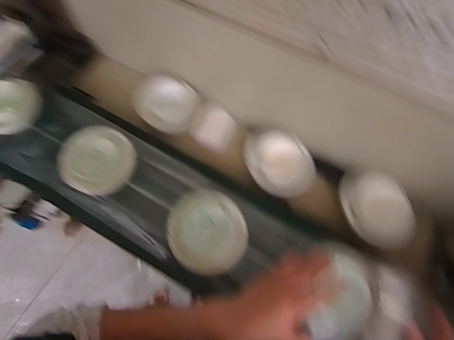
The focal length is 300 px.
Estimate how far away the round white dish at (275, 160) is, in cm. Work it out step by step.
Edge pixels: (244, 163), (314, 163)
Physical size ~ 13.0 cm
Apparent size = 314 - 244 = 70 px
Distance from the camera = focal length * physical size / apparent size = 300 * 13.0 / 70 = 55.7 cm
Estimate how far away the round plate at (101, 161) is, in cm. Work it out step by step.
Edge pixels: (57, 161), (136, 161)
Physical size ~ 13.0 cm
Apparent size = 136 - 57 = 79 px
Distance from the camera = focal length * physical size / apparent size = 300 * 13.0 / 79 = 49.4 cm
